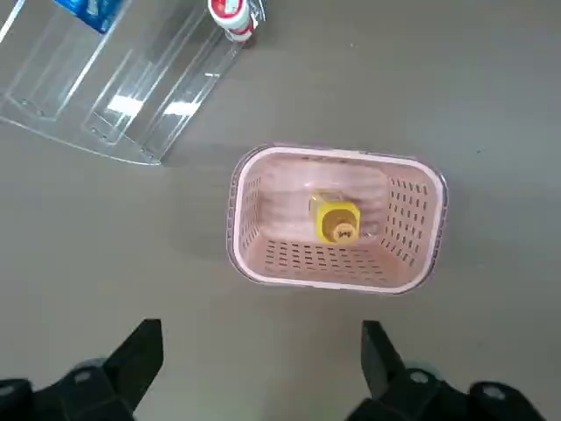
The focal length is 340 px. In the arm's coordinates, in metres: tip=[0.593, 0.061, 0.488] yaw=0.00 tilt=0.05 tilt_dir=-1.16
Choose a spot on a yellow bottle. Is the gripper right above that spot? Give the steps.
Yellow bottle: pixel (336, 217)
Where the gripper would land: (276, 197)
Error right in the picture ≈ 0.081 m
Error up in the picture ≈ -0.004 m
Picture right, in the arm's axes = (cos(yaw), sin(yaw)) = (cos(0.00), sin(0.00)) = (1.000, 0.000)
Picture up, in the arm's axes = (-sin(yaw), cos(yaw)) = (0.000, 1.000)
Move = error right × picture right + error up × picture up = 0.081 × (1.000, 0.000) + (-0.004) × (0.000, 1.000) = (0.081, -0.004) m
Goal = tip + move = (0.593, 0.061) + (0.081, -0.004) = (0.674, 0.057) m
Distance to move = √(0.081² + (-0.004)²) = 0.081 m
Lined up (within 0.02 m)? 0.081 ≥ 0.02, so no
